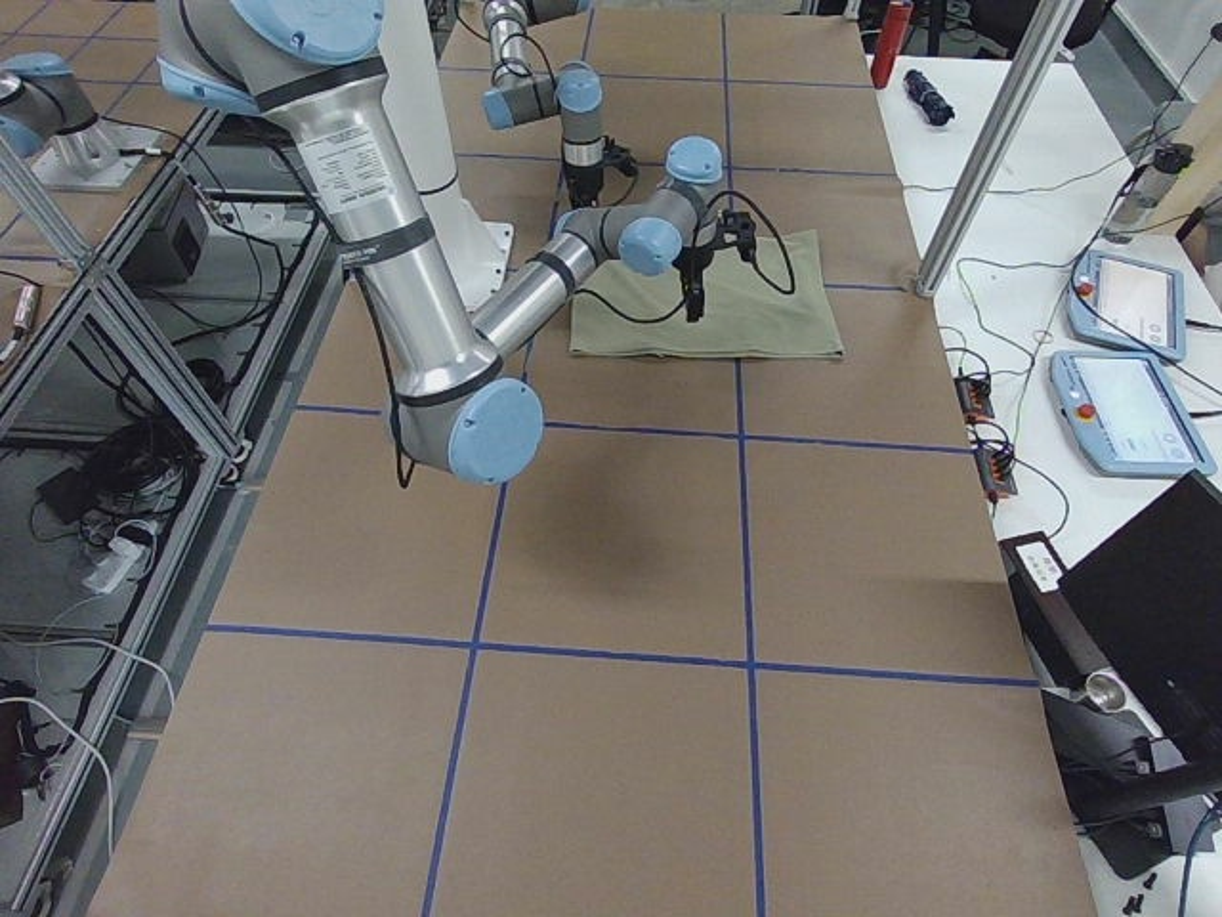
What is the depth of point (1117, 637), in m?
0.94
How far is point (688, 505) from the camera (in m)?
1.16
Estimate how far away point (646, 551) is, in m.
1.11
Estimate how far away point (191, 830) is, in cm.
88.8
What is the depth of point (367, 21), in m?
0.57
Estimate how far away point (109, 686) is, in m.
1.69
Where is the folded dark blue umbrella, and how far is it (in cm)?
(919, 88), 203.5 cm
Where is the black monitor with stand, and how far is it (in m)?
(1123, 642), 0.930 m
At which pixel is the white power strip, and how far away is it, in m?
(121, 554), 1.846 m
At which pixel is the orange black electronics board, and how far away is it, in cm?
(995, 461), 128.1 cm
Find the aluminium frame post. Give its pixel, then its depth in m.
(1047, 31), 1.015 m
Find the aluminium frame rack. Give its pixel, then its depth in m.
(138, 434), 2.060 m
